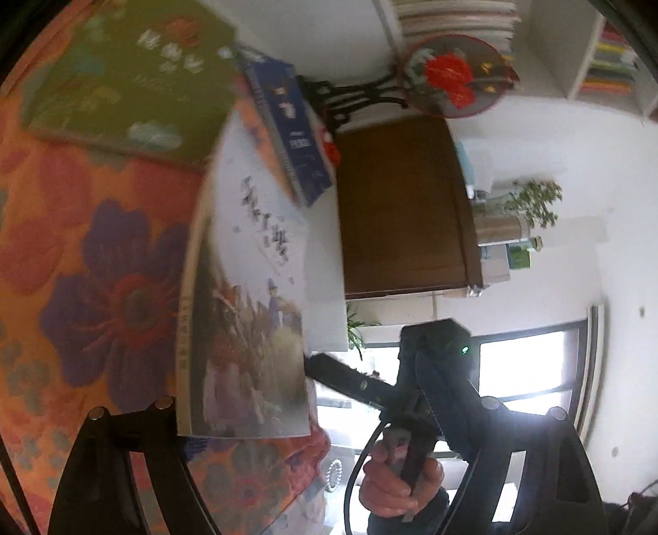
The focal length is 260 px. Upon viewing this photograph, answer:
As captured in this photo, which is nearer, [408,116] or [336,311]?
[336,311]

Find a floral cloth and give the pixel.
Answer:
[95,271]

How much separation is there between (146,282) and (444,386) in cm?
15.2

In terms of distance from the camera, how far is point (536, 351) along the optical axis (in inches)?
51.82

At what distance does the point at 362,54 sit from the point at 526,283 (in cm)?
162.2

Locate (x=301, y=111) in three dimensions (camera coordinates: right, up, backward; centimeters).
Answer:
(-4.2, 24.1, -35.2)

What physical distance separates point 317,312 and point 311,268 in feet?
0.186

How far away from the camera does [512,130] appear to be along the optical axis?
0.472m

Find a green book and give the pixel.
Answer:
(129, 79)

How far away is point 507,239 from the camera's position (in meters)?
0.565

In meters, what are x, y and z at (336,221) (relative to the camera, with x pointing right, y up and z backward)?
(0.012, 0.078, -0.447)

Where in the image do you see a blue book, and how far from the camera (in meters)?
(292, 134), 0.303 meters

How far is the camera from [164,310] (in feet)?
0.419

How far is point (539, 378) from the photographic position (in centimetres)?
129.6

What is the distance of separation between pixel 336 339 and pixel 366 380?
215 millimetres

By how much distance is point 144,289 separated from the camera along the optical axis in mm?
117

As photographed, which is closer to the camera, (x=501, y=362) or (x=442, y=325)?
(x=442, y=325)

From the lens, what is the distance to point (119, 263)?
0.104 meters

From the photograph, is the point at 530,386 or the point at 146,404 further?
the point at 530,386

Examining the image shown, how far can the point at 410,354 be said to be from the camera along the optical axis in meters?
0.254
